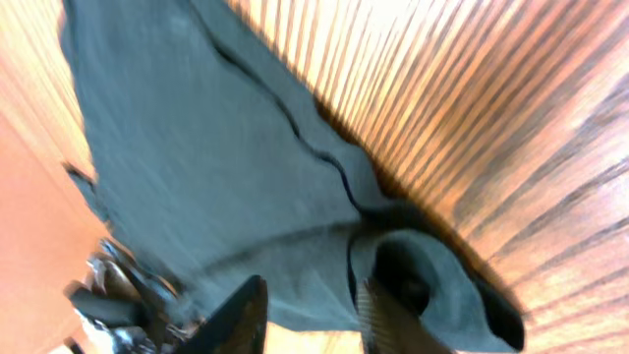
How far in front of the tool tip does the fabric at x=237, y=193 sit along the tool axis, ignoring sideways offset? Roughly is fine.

93 mm.

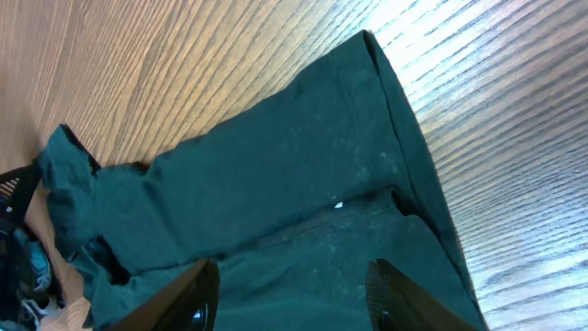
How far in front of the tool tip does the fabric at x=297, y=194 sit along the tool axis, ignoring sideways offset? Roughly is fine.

127 mm.

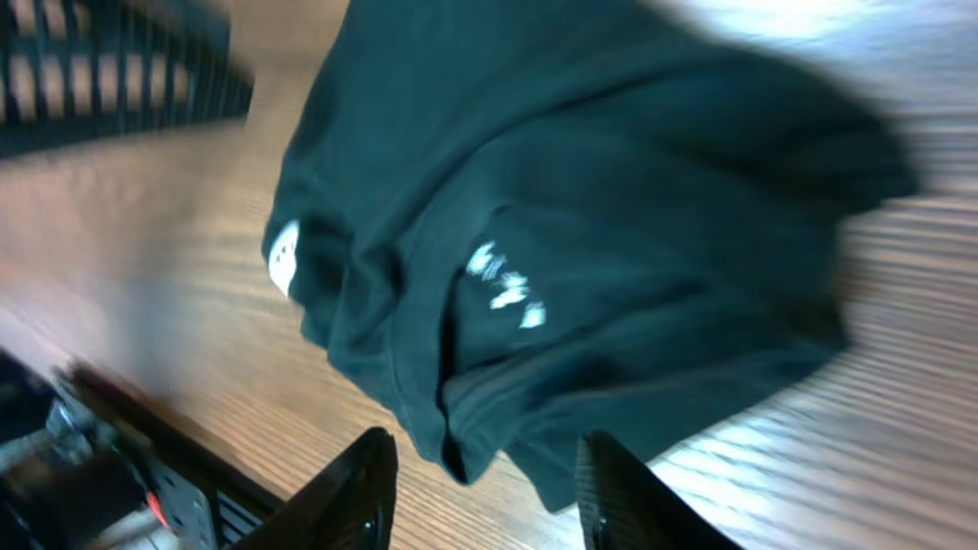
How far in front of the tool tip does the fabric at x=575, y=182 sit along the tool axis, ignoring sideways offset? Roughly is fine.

69 mm.

